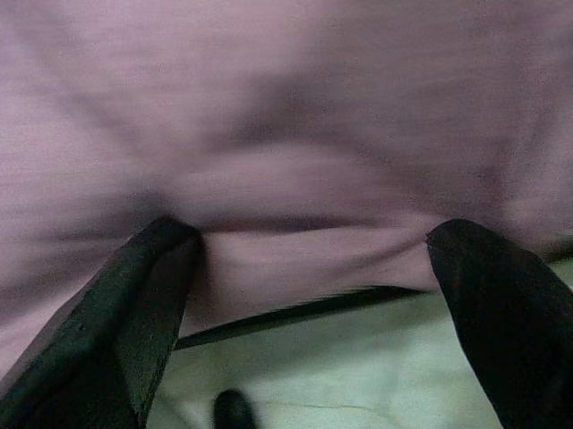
[request] Estimate how far from the lens the spot at x=320, y=222 is.
[reply] 0.094 m.
[request] So how far away from us is the spot at x=540, y=324 in this picture?
[reply] 0.061 m.
[request] I'd like the distance from the camera to the spot at x=400, y=13.
[reply] 0.065 m.
